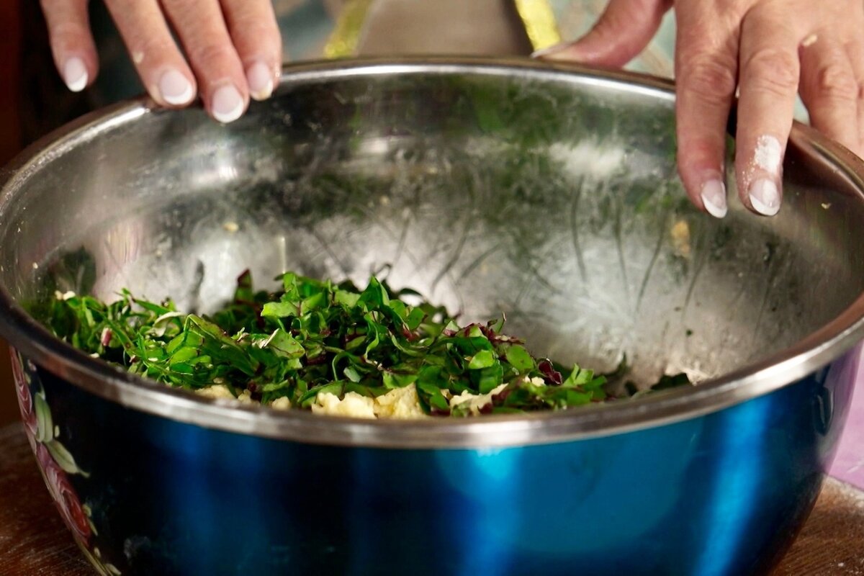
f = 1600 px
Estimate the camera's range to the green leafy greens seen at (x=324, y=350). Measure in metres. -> 0.491
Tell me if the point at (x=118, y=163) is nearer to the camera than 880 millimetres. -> yes
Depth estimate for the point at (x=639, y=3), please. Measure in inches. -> 25.7
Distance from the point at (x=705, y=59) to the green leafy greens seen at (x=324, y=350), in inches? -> 6.9
